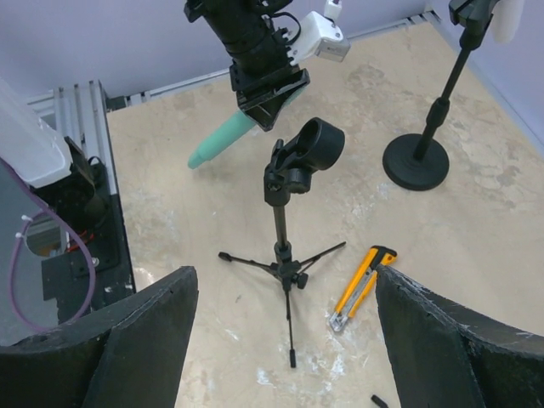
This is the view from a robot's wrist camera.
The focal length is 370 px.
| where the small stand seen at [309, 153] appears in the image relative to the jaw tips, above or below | above |
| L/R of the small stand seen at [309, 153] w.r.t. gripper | right |
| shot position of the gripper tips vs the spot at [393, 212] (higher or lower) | lower |
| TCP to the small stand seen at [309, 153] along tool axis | 0.10 metres |
